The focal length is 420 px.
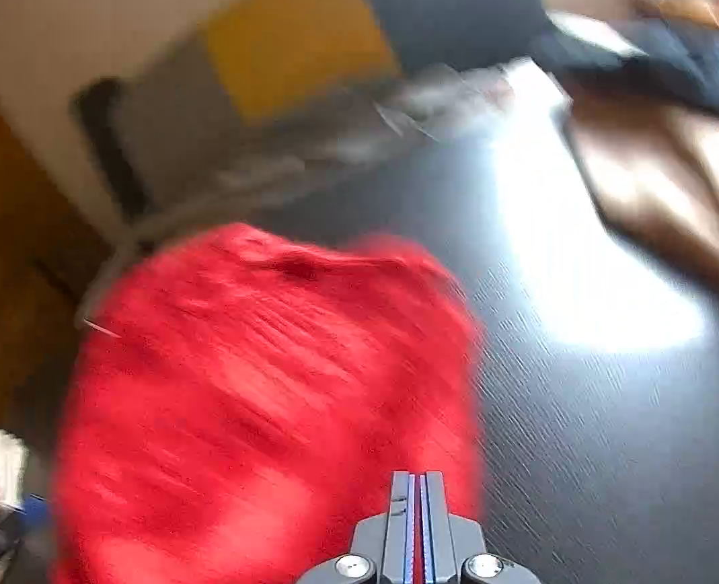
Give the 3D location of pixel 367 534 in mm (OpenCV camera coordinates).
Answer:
(1, 56, 84)

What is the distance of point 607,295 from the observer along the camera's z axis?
0.196 metres

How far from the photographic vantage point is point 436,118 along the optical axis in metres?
0.670

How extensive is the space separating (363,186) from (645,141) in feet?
0.895

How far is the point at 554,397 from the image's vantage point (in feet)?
0.563

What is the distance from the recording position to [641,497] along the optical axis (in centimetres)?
11.9

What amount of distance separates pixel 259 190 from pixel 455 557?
2.654 ft

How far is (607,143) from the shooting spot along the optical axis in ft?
0.848

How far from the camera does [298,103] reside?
82.7cm

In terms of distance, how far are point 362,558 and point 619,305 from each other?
188 mm

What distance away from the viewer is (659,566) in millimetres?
96

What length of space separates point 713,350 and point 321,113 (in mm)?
833

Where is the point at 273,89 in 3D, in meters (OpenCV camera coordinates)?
(-0.218, -0.499, 0.908)

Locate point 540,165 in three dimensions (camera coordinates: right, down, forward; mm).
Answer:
(146, -112, 312)

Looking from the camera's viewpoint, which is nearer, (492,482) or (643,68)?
(492,482)

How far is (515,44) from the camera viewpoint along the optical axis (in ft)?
2.492

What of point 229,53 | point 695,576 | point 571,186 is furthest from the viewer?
point 229,53

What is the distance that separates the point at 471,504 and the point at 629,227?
0.644ft

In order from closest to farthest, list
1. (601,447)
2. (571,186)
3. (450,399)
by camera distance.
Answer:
(601,447) → (450,399) → (571,186)

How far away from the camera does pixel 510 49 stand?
767 millimetres

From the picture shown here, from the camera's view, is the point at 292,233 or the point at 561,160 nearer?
the point at 561,160

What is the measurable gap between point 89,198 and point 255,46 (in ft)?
3.251

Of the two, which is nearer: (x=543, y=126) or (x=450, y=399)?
(x=450, y=399)
